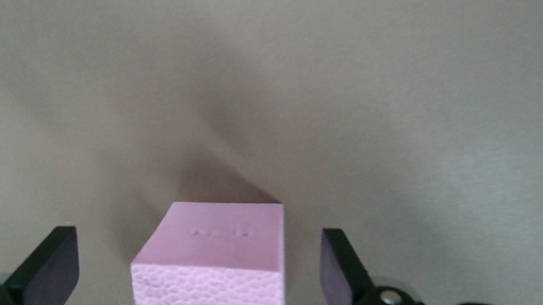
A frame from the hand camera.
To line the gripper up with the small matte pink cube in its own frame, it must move 0.8 cm down.
